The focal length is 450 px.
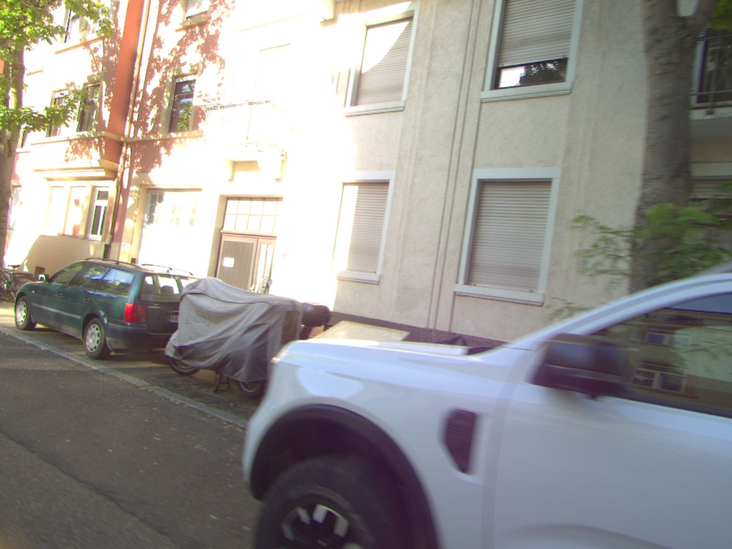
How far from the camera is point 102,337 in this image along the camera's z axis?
702 centimetres

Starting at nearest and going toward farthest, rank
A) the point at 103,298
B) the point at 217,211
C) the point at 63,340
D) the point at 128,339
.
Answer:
the point at 128,339
the point at 103,298
the point at 63,340
the point at 217,211

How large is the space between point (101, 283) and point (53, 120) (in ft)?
24.6

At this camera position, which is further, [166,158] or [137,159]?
[137,159]

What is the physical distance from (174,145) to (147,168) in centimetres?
141

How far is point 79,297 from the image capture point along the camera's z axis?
295 inches

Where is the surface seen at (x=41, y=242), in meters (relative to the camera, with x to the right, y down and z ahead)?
(-11.66, -1.10, 17.16)

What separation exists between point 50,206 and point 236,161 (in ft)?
33.5

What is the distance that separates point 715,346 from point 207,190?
39.9 ft

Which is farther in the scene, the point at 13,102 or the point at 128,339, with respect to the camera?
the point at 13,102

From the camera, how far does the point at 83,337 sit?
24.3 ft

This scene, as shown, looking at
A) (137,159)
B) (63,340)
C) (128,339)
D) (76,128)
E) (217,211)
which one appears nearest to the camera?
(128,339)

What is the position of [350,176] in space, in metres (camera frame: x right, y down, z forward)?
(-0.31, -1.98, 9.60)

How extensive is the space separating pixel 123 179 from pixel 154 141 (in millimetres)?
1774

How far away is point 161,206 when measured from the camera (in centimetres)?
1395

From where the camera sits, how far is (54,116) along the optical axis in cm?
1256

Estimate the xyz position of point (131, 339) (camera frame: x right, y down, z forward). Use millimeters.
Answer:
(-3342, 901, 6705)

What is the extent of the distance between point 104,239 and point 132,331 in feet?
31.5

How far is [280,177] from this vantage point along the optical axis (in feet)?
35.4

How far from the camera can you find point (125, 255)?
46.4 feet

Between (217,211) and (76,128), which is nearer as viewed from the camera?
(217,211)

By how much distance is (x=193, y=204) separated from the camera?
1563 centimetres

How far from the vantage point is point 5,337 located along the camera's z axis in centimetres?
813
